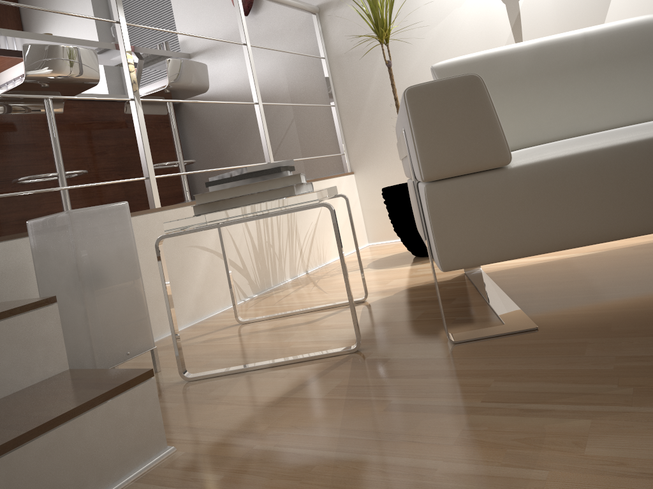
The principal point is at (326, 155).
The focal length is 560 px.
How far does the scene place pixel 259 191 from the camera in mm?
1455

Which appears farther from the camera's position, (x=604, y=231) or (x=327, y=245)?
(x=327, y=245)

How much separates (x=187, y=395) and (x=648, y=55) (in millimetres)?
1617

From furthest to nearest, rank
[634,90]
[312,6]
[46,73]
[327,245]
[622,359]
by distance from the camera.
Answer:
[312,6] → [327,245] → [46,73] → [634,90] → [622,359]

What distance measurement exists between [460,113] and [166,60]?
240 cm

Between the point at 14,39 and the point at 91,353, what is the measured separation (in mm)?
2164

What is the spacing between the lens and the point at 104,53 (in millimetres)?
3466

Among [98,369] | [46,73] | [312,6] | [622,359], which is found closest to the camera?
[622,359]

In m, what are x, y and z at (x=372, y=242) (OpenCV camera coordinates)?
(0.28, 0.52, 3.34)

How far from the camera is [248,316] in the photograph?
203 cm

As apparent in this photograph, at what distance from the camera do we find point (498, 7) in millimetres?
2887

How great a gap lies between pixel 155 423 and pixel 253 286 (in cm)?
142

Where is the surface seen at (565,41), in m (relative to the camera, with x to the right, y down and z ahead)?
(0.76, -0.36, 1.77)

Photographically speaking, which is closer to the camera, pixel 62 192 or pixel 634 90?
pixel 634 90

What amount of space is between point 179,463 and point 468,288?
107 cm

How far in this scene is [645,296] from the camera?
4.34 feet

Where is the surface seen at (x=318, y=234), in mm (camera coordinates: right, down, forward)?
(-42, 415, 2915)

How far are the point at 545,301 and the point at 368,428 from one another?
0.72 m

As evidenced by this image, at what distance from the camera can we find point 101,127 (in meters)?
3.44

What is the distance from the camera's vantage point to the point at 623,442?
74 centimetres

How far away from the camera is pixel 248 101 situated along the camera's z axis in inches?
148

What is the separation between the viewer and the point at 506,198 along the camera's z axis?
1.12m

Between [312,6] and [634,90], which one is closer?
[634,90]
